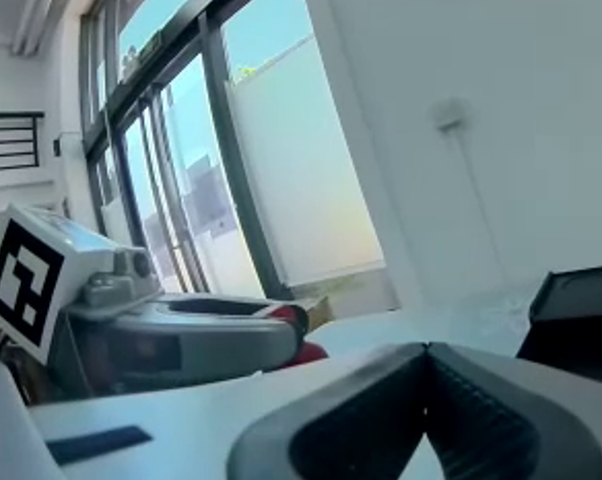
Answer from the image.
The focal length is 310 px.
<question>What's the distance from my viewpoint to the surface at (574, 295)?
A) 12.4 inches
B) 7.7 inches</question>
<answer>A</answer>
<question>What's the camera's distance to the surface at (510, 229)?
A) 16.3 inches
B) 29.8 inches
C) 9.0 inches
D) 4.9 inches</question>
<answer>B</answer>
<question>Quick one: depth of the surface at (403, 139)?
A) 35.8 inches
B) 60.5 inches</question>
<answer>A</answer>
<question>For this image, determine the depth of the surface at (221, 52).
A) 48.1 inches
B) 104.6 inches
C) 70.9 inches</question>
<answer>C</answer>
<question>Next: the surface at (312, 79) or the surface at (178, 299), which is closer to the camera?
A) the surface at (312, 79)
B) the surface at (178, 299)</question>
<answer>B</answer>
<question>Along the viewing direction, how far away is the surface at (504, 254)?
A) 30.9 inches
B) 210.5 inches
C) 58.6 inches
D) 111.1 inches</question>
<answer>A</answer>
